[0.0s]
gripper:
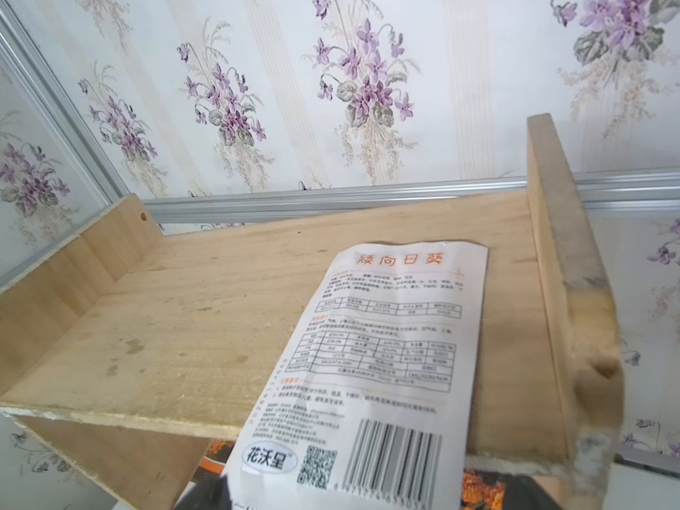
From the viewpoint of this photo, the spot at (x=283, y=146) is 517 mm away.
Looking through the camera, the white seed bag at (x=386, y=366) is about 189 mm away.
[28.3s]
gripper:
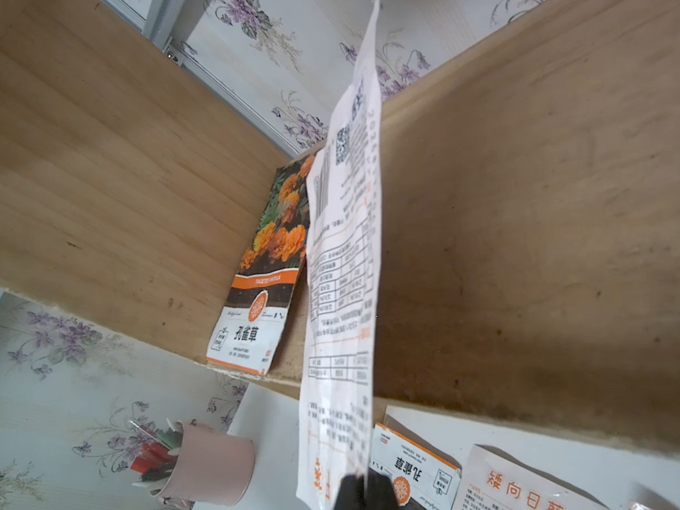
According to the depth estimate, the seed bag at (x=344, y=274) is 130 mm from the camera.
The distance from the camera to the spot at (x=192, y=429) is 527 mm.
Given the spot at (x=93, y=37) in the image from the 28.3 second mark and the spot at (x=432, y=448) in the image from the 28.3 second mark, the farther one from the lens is the spot at (x=432, y=448) in the image from the 28.3 second mark.
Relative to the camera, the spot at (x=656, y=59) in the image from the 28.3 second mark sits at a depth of 128 mm.
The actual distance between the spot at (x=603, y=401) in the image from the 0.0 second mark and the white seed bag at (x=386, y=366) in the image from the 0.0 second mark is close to 97 mm.
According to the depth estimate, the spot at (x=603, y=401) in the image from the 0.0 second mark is 115 mm from the camera.
